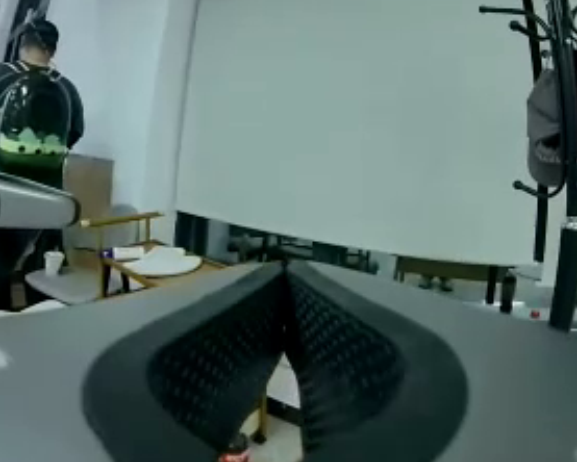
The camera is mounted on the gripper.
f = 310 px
How far away from the viewer does point (373, 242) sit?
[A] 2.714 m
[B] 1.242 m
[C] 5.933 m
Answer:
B
Which is nearer to us in this shot, point (300, 134) or point (411, 186)?
[A] point (411, 186)
[B] point (300, 134)
Answer:
A
At what distance from the camera does point (157, 196) appear?
[A] 0.560 m
[B] 0.323 m
[C] 1.681 m
[D] 0.970 m
Answer:
C
Range to point (523, 115)?
[A] 0.885 m
[B] 0.585 m
Answer:
A
